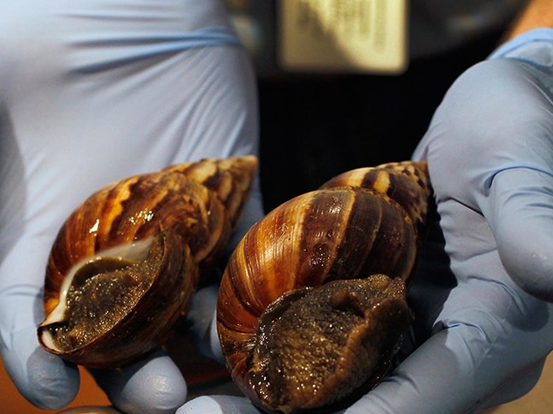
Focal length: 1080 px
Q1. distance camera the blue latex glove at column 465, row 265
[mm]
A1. 353 millimetres.

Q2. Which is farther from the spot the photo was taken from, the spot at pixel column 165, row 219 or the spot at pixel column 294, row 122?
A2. I think the spot at pixel column 294, row 122.

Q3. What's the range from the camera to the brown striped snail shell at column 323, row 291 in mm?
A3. The camera is 327 millimetres from the brown striped snail shell at column 323, row 291.

